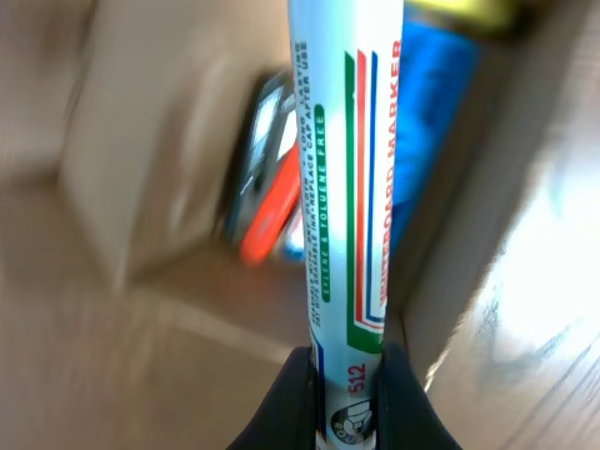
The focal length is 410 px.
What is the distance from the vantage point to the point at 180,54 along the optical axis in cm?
25.4

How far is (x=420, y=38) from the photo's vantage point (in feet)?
0.681

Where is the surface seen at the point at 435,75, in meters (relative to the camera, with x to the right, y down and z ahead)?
(0.073, -0.080, 0.212)

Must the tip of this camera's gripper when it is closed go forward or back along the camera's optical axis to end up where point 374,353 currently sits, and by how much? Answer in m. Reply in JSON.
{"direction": "back", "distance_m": 0.018}

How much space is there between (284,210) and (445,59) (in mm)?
119

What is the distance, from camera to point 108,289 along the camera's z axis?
0.298 metres

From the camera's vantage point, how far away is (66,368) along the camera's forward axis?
1.043 ft

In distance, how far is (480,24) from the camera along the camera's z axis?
0.203 metres

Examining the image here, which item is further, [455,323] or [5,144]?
[5,144]

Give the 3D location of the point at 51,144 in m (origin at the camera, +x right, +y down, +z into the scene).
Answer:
(-0.162, -0.053, 0.282)

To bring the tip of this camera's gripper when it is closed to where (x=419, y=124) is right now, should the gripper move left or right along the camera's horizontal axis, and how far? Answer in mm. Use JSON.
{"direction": "right", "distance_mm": 56}

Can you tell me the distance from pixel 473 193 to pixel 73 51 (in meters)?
0.263

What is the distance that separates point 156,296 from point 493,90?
25.4cm

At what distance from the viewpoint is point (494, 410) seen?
0.874 feet

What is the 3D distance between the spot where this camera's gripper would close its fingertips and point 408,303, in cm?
16.5

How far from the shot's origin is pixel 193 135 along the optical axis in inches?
10.36

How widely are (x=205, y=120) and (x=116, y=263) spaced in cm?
11.8

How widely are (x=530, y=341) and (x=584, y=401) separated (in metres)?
0.058

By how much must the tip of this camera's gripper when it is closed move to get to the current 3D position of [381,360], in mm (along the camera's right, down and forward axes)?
(9, -6, -14)

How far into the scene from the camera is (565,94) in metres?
0.219

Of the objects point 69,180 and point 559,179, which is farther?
point 69,180

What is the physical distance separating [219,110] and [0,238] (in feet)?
0.607

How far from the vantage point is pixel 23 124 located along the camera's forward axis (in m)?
0.282

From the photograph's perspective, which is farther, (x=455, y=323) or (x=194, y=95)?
(x=194, y=95)

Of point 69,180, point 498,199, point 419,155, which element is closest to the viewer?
point 419,155

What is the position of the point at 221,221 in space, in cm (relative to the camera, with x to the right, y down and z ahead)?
(-4.9, -0.2, 26.5)

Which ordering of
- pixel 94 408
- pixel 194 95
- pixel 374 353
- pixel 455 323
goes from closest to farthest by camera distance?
pixel 374 353 < pixel 455 323 < pixel 194 95 < pixel 94 408
